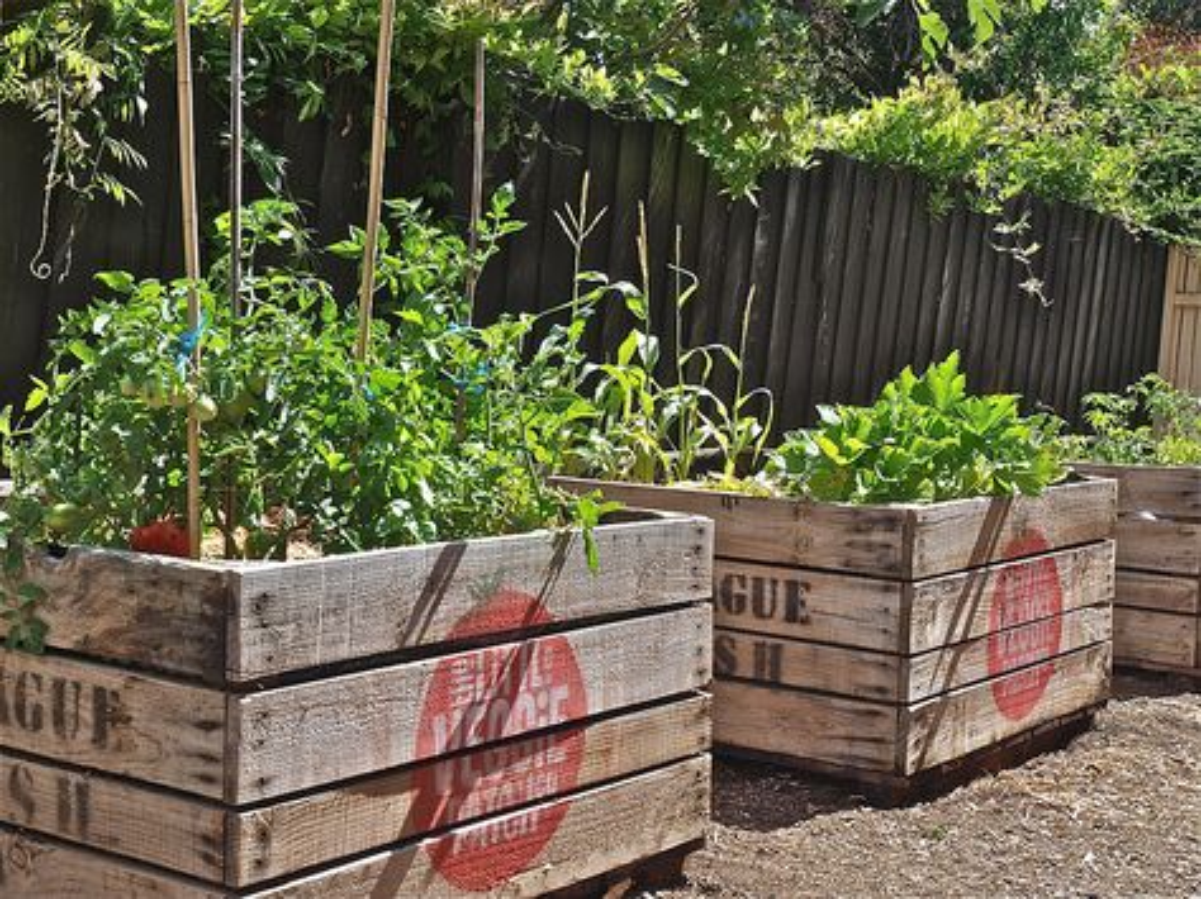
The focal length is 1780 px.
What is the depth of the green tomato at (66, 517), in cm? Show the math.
Edges: (46, 519), (82, 519)
True span ≈ 5.9 cm
Span in pixels = 82 - 46 = 36 px
Distance = focal length × true span / span in pixels = 1780 × 5.9 / 36 = 291.7 cm
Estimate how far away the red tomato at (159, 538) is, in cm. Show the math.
Edges: (129, 537), (190, 542)
True span ≈ 9.9 cm
Span in pixels = √((190 - 129)² + (542 - 537)²) = 61 px
Distance = focal length × true span / span in pixels = 1780 × 9.9 / 61 = 288.9 cm
